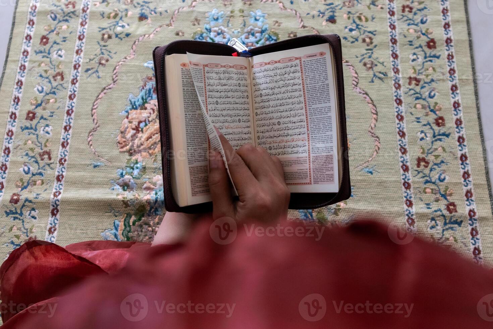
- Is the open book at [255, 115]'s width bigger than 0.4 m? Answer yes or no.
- No
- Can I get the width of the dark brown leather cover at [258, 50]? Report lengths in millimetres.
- About 227 mm
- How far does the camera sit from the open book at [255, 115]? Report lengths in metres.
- About 0.504 m
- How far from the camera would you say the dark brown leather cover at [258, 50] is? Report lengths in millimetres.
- About 502 mm
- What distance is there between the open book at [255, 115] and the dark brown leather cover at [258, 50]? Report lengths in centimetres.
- About 7.8 cm
